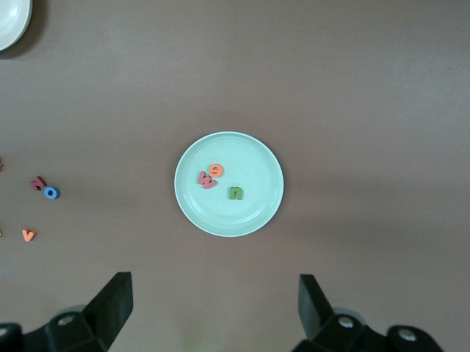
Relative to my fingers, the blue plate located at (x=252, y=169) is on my right.
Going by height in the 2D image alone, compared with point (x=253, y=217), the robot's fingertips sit lower.
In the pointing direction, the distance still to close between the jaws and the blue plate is 368 millimetres.
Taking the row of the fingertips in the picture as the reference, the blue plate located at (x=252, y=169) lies above it.
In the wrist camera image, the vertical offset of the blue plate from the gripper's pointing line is 32 millimetres up.
